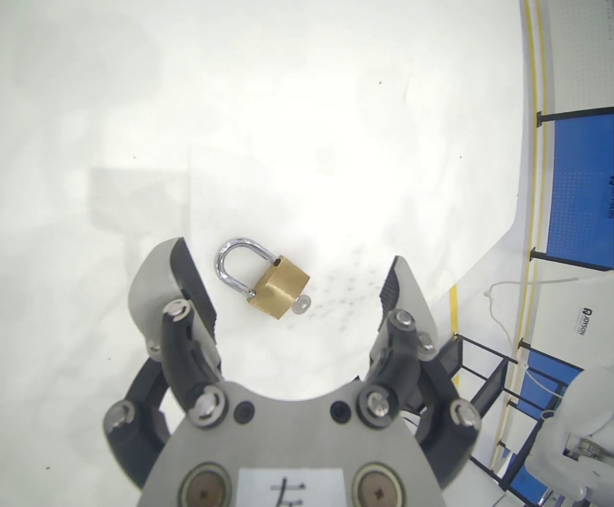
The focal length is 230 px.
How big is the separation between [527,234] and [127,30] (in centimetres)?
361.1

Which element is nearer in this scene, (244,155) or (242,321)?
(244,155)

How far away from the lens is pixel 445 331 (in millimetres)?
1985

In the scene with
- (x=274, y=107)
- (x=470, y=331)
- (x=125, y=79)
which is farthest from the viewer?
(x=470, y=331)

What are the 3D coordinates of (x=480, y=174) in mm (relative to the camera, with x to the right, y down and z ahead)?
(280, -122, 340)

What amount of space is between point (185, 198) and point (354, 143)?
0.152 meters

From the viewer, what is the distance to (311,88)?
0.174m

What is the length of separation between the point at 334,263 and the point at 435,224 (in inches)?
6.95

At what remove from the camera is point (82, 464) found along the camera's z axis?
153 mm

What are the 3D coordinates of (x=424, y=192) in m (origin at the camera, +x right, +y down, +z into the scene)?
(0.155, -0.075, 0.277)

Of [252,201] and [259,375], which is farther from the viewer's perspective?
[259,375]

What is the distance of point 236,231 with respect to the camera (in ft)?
0.564

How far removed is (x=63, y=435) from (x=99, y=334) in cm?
8.5

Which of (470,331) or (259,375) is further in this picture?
(470,331)

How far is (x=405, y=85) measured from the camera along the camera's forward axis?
221mm

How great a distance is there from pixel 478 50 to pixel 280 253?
0.373 m

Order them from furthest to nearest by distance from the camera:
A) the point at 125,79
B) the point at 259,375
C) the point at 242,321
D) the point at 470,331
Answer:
1. the point at 470,331
2. the point at 259,375
3. the point at 242,321
4. the point at 125,79

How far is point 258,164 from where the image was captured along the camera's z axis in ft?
0.552

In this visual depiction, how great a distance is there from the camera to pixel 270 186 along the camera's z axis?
0.177 m

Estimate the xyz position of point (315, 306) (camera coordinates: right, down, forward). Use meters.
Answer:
(0.017, 0.052, 0.228)

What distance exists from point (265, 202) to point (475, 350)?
2.995m

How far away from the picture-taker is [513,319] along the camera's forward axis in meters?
2.914

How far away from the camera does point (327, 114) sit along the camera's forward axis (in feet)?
0.613
